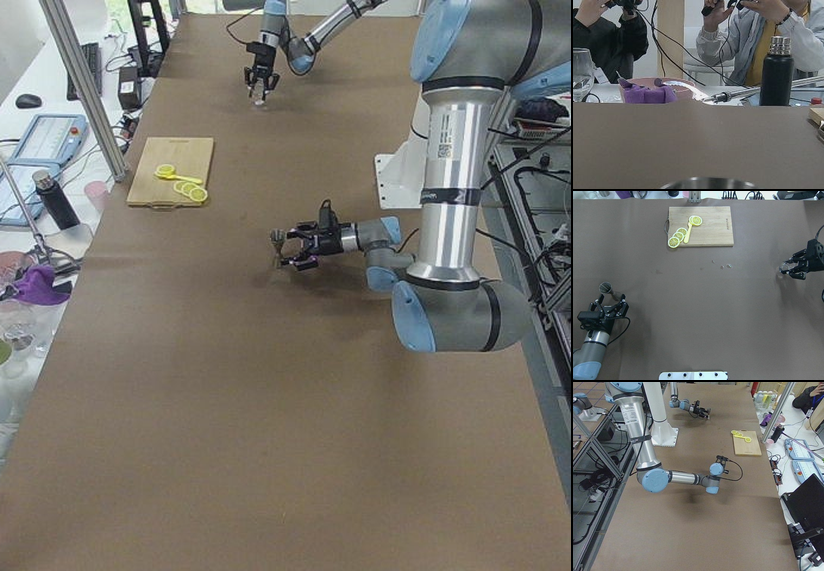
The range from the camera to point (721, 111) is 0.6 m.
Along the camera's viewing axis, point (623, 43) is 1.6 m out.
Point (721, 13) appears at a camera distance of 1.4 m.
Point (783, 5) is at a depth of 1.2 m.
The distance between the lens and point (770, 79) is 0.8 m.
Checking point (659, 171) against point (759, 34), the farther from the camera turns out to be point (759, 34).
